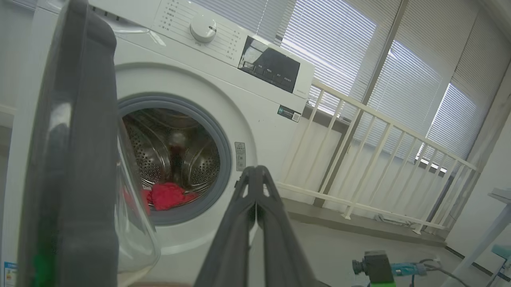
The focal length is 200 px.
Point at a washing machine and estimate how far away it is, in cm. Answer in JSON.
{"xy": [206, 78], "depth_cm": 44.1}
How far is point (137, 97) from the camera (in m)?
0.41
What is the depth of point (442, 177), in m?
1.68
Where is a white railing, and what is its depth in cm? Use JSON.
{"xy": [417, 188], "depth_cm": 161.6}
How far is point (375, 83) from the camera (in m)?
1.50
